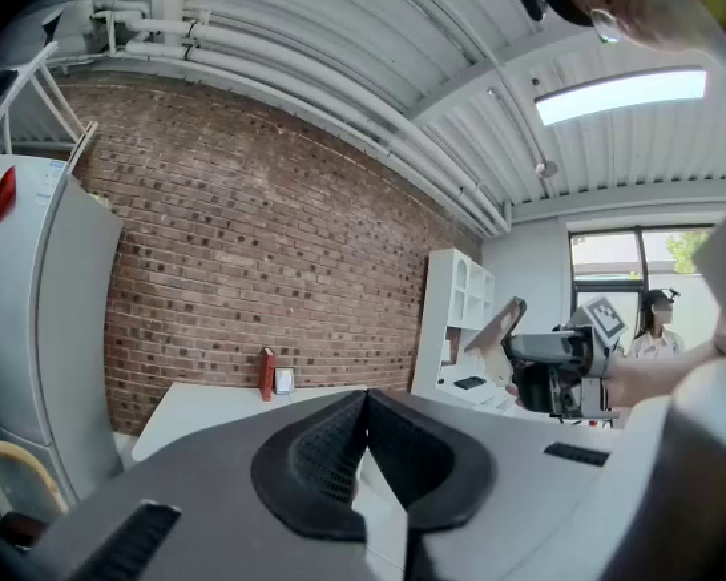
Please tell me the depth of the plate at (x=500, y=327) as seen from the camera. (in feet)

roughly 0.7 feet

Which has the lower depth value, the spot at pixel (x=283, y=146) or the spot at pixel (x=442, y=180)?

the spot at pixel (x=283, y=146)

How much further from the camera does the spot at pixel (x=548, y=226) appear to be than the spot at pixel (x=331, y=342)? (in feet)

roughly 2.4 feet

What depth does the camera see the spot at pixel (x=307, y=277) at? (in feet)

roughly 4.0 feet

